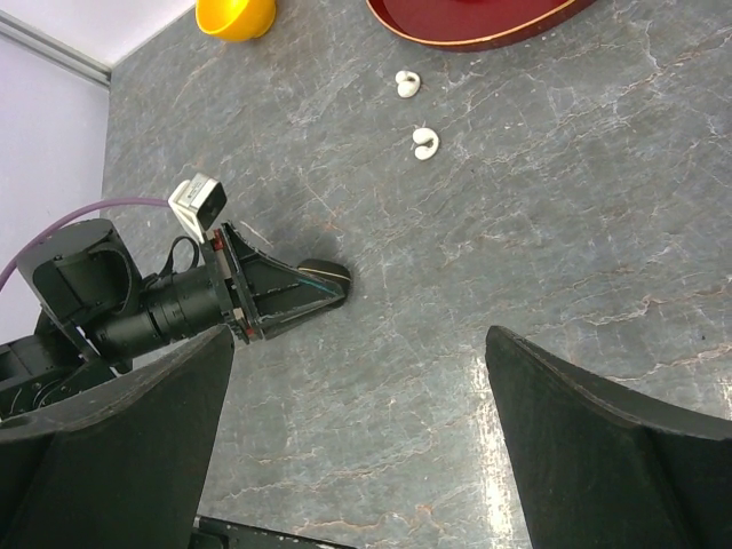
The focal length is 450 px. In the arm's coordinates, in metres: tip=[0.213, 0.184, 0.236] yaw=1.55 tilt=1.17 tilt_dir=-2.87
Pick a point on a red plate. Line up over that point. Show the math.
Red plate: pixel (463, 25)
Spot straight below the gripper: (532, 355)
Offset right in the image ~ -0.031 m
Offset up in the image ~ 0.291 m
Image right, in the arm's axes = (cos(yaw), sin(yaw)) = (cos(1.55), sin(1.55)) = (0.021, 1.000)
Image up, in the arm's axes = (-sin(yaw), cos(yaw)) = (-1.000, 0.021)
Move = offset right * image right + offset up * image up = -0.031 * (0.021, 1.000) + 0.291 * (-1.000, 0.021) = (-0.292, -0.025) m
New position = tip + move = (0.213, 0.184) + (-0.292, -0.025) = (-0.079, 0.159) m
Distance to move = sqrt((-0.292)**2 + (-0.025)**2) = 0.293 m
Lined up already (within 0.02 m)? 0.293 >= 0.02, so no
